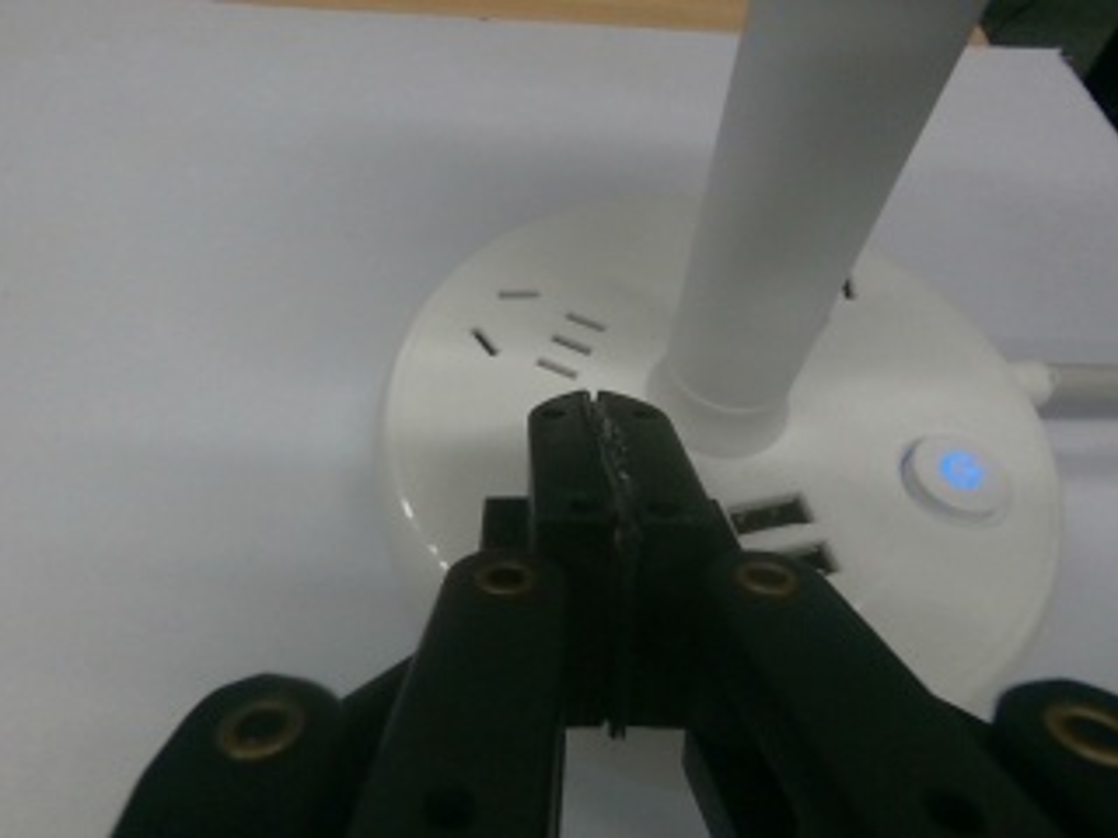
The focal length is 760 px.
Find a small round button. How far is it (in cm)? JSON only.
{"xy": [955, 480], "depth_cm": 12.3}
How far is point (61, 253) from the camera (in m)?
0.195
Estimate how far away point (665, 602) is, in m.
0.077
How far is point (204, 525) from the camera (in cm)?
15.1
